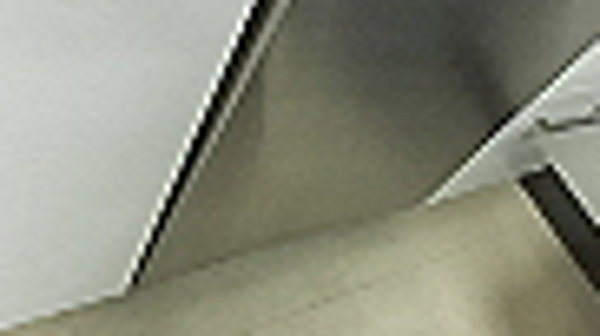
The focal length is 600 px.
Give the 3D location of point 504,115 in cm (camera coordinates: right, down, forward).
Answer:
(34.7, -9.0, 99.1)

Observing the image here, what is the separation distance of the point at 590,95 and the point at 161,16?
0.96 meters

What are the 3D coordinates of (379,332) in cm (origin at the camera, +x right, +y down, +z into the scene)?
(15.1, 31.5, 112.4)

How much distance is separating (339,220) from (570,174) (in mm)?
749

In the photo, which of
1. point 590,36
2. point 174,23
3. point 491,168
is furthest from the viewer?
point 491,168

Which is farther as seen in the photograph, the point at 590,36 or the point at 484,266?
the point at 484,266

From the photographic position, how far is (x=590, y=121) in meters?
1.22

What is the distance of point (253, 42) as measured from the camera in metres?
0.52

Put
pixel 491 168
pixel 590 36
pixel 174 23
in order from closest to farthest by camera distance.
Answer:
1. pixel 174 23
2. pixel 590 36
3. pixel 491 168

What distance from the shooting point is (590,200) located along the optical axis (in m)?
1.46

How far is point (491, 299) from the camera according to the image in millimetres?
1298

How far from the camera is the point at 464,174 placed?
120.2 centimetres

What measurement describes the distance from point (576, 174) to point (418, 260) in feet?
1.72

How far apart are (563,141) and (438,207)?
35.9 centimetres

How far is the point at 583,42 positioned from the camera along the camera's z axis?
873 millimetres

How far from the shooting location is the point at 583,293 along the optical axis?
4.743 ft

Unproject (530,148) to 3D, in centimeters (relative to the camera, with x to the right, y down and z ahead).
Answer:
(51.4, -4.4, 129.1)

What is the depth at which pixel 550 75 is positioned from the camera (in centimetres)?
92.8

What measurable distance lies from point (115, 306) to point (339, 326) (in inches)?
15.40

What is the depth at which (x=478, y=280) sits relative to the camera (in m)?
1.32

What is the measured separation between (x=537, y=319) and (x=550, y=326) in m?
0.04

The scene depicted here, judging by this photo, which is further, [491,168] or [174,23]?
[491,168]
